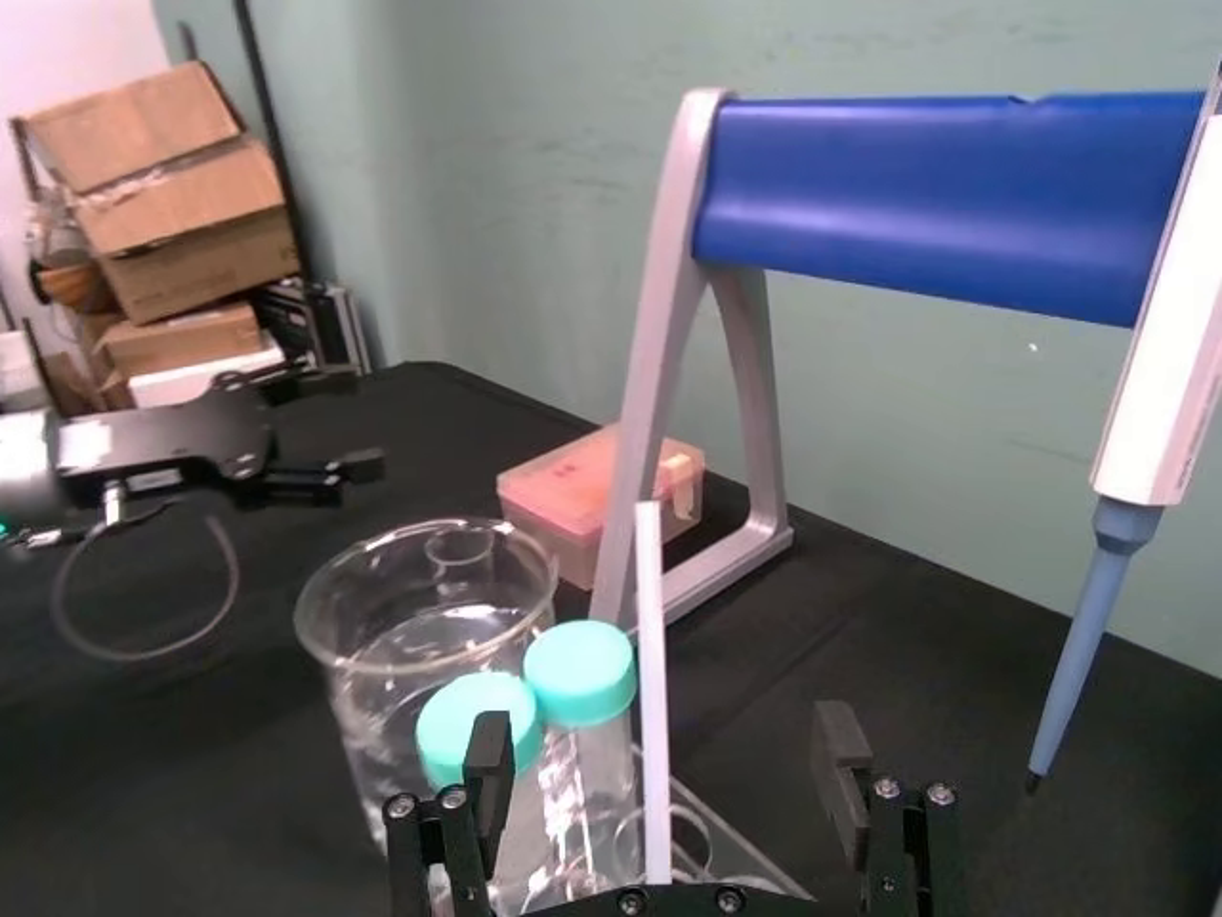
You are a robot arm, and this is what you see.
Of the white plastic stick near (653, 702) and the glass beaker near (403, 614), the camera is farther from the glass beaker.
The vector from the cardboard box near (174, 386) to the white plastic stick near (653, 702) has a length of 166 centimetres.
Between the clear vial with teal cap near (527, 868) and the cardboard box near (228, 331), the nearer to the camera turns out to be the clear vial with teal cap.
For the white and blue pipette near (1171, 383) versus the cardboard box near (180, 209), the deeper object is the cardboard box.
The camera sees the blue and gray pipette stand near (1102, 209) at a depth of 23 centimetres.
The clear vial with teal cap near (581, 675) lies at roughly 22 centimetres from the camera.
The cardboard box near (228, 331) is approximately 10 centimetres in width.
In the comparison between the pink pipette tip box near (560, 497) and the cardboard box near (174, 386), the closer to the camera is the pink pipette tip box.
